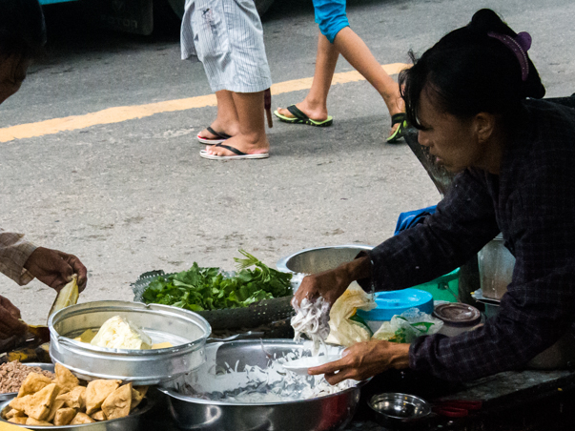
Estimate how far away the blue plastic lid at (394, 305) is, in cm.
359.4
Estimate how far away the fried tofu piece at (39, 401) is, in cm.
279.5
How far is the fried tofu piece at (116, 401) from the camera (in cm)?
279.5
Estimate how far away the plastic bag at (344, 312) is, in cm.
328.1
